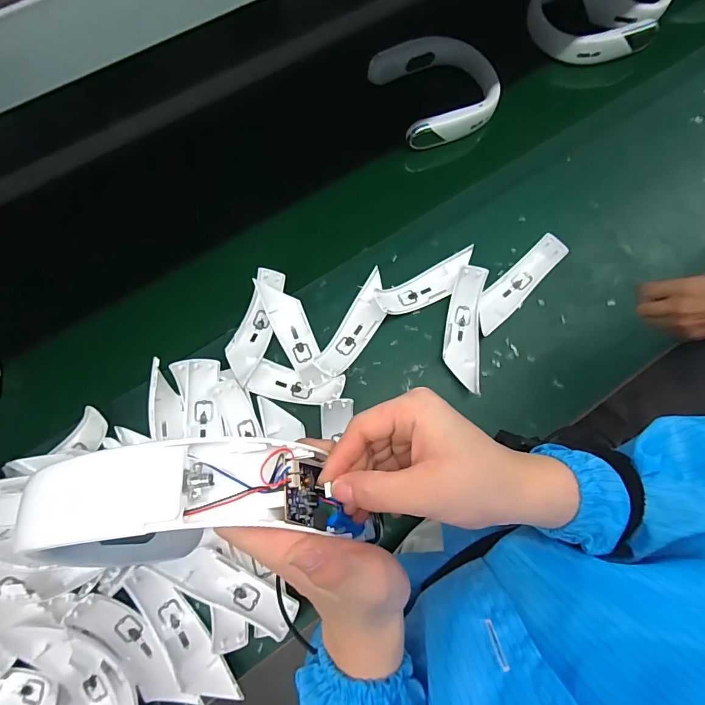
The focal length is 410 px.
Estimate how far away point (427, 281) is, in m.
0.620
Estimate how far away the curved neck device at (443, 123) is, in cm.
73.7
